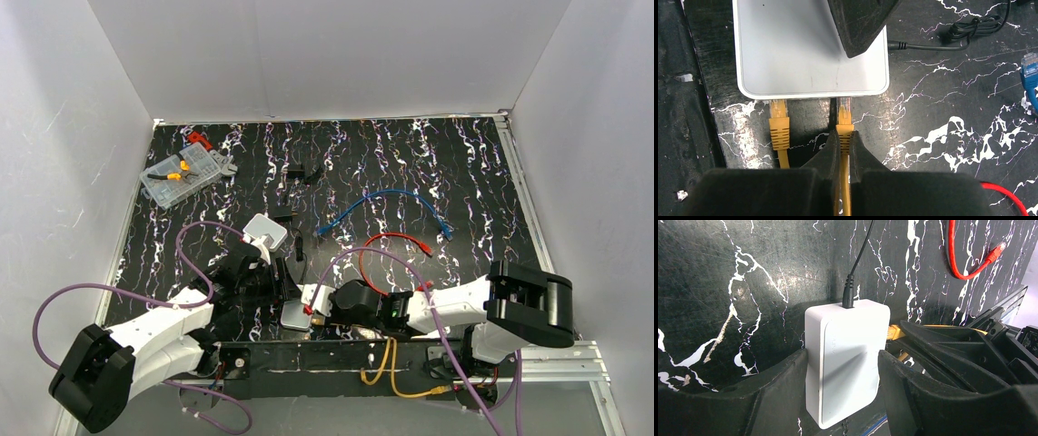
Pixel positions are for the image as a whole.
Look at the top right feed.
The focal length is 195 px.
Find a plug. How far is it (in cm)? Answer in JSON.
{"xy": [843, 117], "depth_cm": 14.5}
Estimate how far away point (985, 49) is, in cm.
21.0
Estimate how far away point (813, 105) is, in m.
0.152
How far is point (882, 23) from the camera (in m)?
0.105
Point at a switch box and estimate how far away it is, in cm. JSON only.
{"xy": [792, 54], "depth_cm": 12.5}
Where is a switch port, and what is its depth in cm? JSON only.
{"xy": [844, 97], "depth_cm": 14.5}
